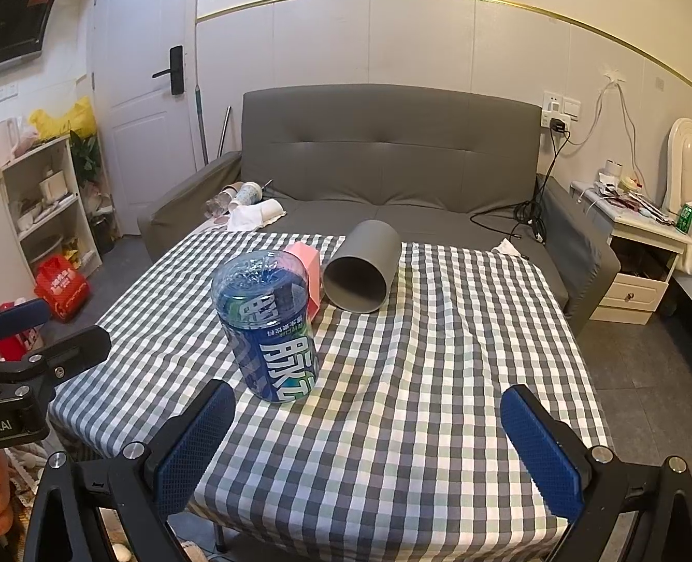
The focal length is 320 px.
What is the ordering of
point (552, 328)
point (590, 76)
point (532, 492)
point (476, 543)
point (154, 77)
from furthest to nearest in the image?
point (154, 77)
point (590, 76)
point (552, 328)
point (532, 492)
point (476, 543)

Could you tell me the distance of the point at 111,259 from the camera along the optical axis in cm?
155.2

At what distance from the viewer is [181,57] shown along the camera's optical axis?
3.561ft

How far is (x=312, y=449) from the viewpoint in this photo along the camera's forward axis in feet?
0.700

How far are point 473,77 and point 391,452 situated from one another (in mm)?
1242

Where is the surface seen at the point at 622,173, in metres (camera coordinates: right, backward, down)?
(1.185, -0.941, -0.487)

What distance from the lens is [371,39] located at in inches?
37.56

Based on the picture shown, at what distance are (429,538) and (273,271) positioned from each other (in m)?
0.210

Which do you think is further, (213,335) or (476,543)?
(213,335)

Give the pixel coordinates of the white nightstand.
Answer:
(644, 255)

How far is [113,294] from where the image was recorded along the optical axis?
126.4cm

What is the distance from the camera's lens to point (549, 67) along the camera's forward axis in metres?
0.832

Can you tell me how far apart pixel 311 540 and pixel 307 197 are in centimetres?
116.3

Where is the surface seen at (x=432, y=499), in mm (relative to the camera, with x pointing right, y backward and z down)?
(56, -176, 149)

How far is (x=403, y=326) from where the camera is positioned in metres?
0.313

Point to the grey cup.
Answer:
(362, 268)

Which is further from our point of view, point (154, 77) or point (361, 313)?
point (154, 77)

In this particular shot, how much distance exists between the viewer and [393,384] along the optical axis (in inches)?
10.11

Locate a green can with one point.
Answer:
(687, 217)

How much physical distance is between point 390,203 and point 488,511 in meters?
1.086
